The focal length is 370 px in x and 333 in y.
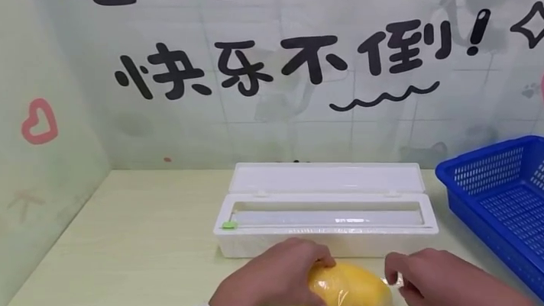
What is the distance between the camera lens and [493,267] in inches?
21.26

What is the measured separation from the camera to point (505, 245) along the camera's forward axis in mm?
567

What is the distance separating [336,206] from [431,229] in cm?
15.6

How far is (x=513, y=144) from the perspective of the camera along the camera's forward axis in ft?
2.041

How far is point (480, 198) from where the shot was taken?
0.656m

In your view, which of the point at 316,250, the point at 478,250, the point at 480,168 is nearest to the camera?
the point at 316,250

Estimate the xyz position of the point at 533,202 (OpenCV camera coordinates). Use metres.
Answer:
(0.500, 0.108, 0.634)

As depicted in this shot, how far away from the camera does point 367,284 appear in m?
0.485

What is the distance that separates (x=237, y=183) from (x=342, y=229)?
0.203 m

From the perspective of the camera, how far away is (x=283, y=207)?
0.620 metres

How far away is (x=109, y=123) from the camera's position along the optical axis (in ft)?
2.470

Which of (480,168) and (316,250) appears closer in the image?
(316,250)

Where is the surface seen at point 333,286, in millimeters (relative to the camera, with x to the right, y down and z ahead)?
(83, 197, 497)

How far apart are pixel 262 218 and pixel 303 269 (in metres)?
0.167

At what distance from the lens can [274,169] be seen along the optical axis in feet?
2.198

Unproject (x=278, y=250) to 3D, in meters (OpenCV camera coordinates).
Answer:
(0.010, 0.133, 0.467)

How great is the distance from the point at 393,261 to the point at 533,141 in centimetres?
44.5

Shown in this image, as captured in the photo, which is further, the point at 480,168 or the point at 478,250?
the point at 480,168

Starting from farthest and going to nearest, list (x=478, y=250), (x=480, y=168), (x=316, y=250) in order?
(x=480, y=168) > (x=478, y=250) > (x=316, y=250)

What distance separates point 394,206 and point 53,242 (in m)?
0.569

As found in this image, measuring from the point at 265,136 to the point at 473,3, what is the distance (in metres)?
0.451

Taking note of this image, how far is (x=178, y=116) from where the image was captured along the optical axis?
725mm
